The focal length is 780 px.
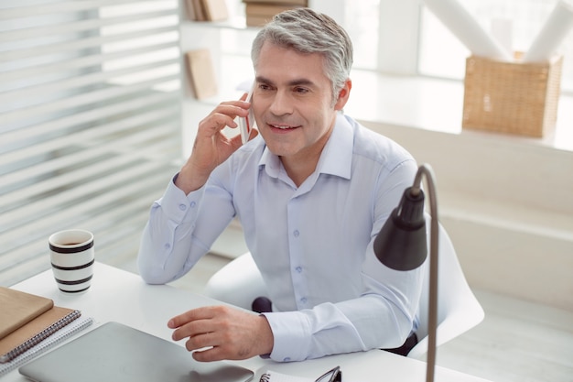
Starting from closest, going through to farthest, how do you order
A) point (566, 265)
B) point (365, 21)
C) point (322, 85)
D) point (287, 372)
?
point (287, 372) → point (322, 85) → point (566, 265) → point (365, 21)

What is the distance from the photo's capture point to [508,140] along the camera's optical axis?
310 centimetres

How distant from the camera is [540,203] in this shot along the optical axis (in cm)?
319

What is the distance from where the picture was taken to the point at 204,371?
1394mm

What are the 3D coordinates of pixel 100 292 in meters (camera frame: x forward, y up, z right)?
(1.72, -0.23, -0.41)

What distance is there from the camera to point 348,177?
5.94ft

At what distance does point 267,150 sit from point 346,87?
0.25m

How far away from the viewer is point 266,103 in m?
1.80

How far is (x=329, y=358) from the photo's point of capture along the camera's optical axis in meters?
1.49

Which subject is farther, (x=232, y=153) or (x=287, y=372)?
(x=232, y=153)

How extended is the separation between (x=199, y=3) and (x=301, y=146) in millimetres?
1845

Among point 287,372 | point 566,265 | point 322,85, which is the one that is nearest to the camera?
point 287,372

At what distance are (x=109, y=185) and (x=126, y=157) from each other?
0.49ft

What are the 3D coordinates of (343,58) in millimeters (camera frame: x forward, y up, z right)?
(1800, 307, 133)

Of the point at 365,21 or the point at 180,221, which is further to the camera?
the point at 365,21

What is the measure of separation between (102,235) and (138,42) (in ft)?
3.39

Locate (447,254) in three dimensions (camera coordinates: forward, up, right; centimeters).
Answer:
(191, -16, 40)

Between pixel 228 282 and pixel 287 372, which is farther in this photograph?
pixel 228 282

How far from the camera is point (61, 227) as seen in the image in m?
3.30

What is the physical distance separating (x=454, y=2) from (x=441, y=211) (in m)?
0.84

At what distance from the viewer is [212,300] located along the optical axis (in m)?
1.68

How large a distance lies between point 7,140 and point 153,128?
81 cm

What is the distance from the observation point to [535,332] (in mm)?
2910
